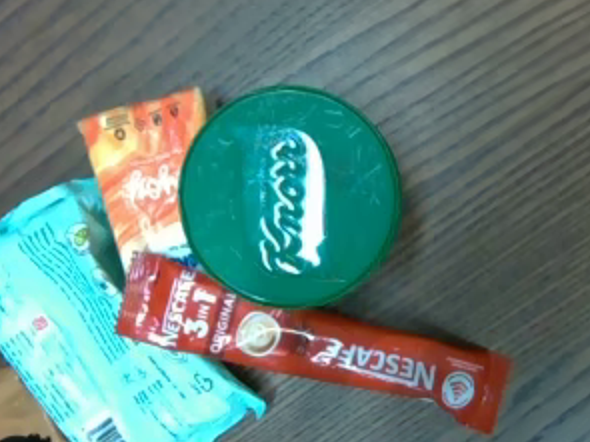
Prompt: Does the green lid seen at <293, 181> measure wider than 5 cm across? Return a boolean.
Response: true

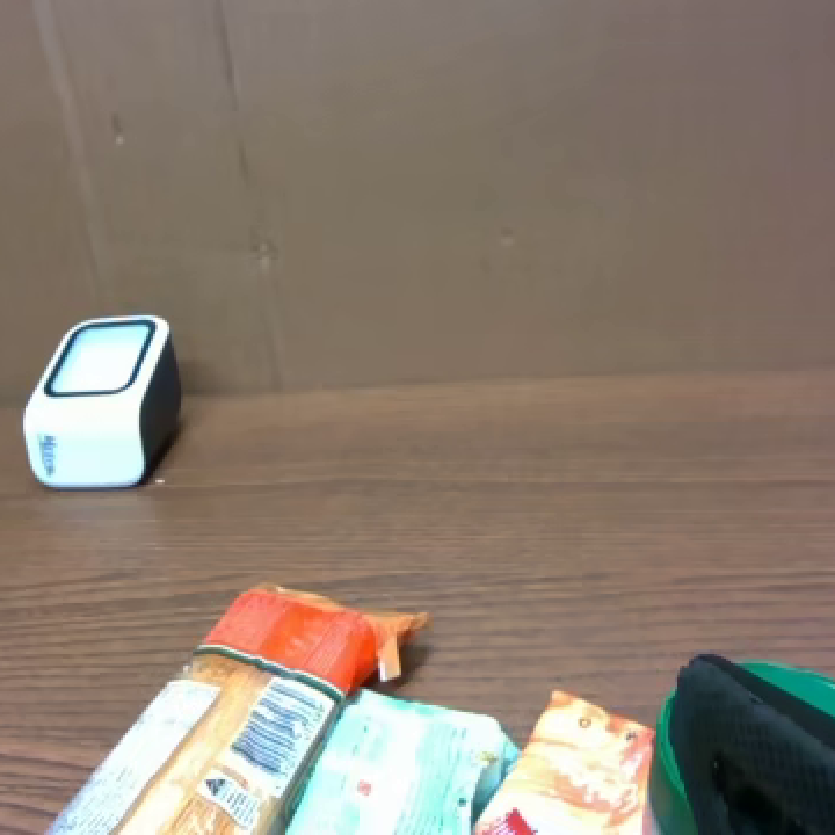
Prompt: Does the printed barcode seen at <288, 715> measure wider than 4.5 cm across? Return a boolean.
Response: false

